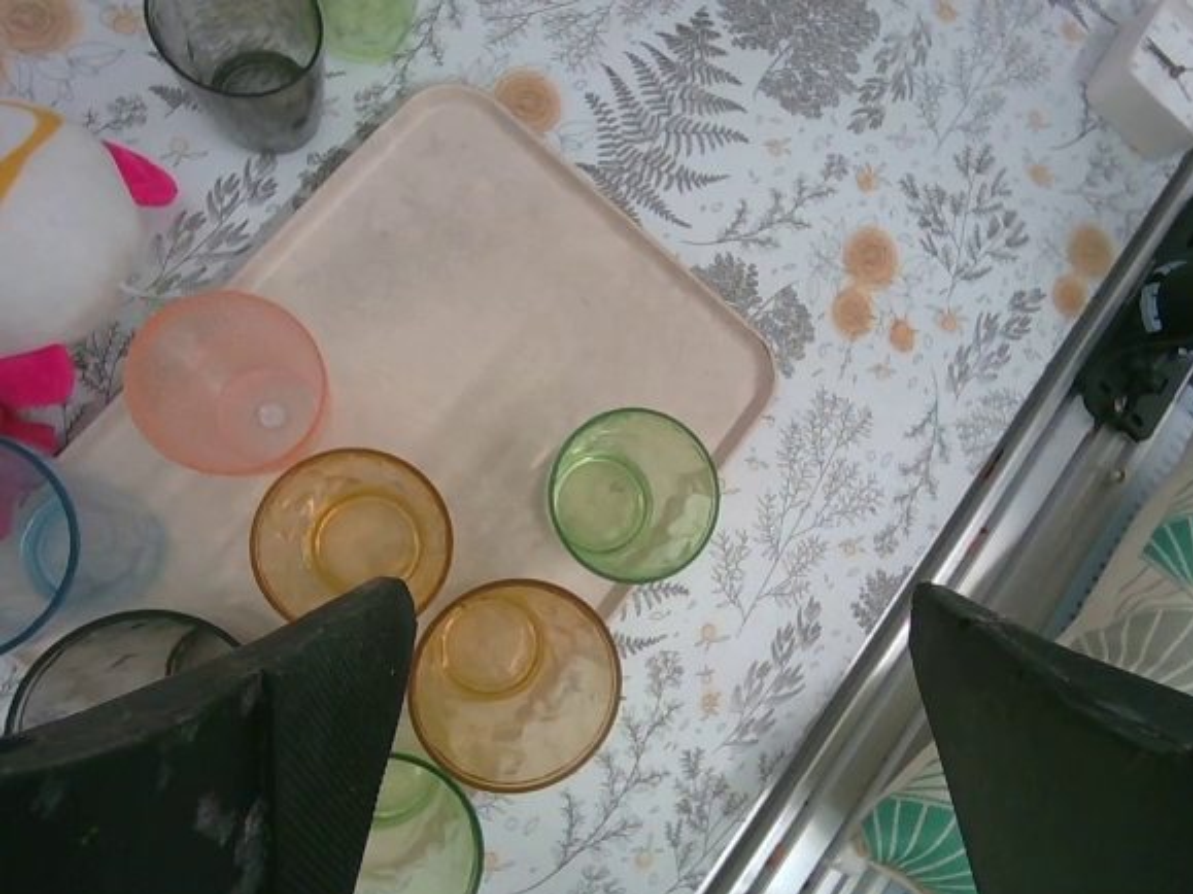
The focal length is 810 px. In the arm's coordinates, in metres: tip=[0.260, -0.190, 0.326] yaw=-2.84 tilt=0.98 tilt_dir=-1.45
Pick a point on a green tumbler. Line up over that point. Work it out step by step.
Green tumbler: at (633, 493)
Where the gripper would land: (548, 578)
Gap right in the image ≈ 0.061 m
Gap up in the image ≈ 0.045 m
Image right, in the arm's axes = (cos(yaw), sin(yaw)) = (cos(-2.84), sin(-2.84)) = (-0.955, -0.297)
Image up, in the arm's axes = (-sin(yaw), cos(yaw)) = (0.297, -0.955)
Move = gap right * image right + gap up * image up = 0.061 * (-0.955, -0.297) + 0.045 * (0.297, -0.955) = (-0.045, -0.061) m
New position = tip + move = (0.260, -0.190) + (-0.045, -0.061) = (0.215, -0.251) m
Distance to move = sqrt((-0.045)^2 + (-0.061)^2) = 0.076 m
Lined up before the move (within 0.02 m)? 0.076 >= 0.02, so no
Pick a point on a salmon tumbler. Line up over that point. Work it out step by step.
Salmon tumbler: at (223, 380)
Where the gripper would land: (548, 578)
Gap right in the image ≈ -0.153 m
Gap up in the image ≈ 0.099 m
Image right, in the arm's axes = (cos(yaw), sin(yaw)) = (cos(-2.84), sin(-2.84)) = (-0.955, -0.297)
Image up, in the arm's axes = (-sin(yaw), cos(yaw)) = (0.297, -0.955)
Move = gap right * image right + gap up * image up = -0.153 * (-0.955, -0.297) + 0.099 * (0.297, -0.955) = (0.176, -0.049) m
New position = tip + move = (0.260, -0.190) + (0.176, -0.049) = (0.436, -0.239) m
Distance to move = sqrt(0.176^2 + (-0.049)^2) = 0.183 m
Lined up before the move (within 0.02 m)? 0.183 >= 0.02, so no
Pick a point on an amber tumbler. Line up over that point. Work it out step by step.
Amber tumbler: at (353, 532)
Where the gripper would land: (548, 578)
Gap right in the image ≈ -0.089 m
Gap up in the image ≈ 0.023 m
Image right, in the arm's axes = (cos(yaw), sin(yaw)) = (cos(-2.84), sin(-2.84)) = (-0.955, -0.297)
Image up, in the arm's axes = (-sin(yaw), cos(yaw)) = (0.297, -0.955)
Move = gap right * image right + gap up * image up = -0.089 * (-0.955, -0.297) + 0.023 * (0.297, -0.955) = (0.092, 0.004) m
New position = tip + move = (0.260, -0.190) + (0.092, 0.004) = (0.352, -0.186) m
Distance to move = sqrt(0.092^2 + 0.004^2) = 0.092 m
Lined up before the move (within 0.02 m)? 0.092 >= 0.02, so no
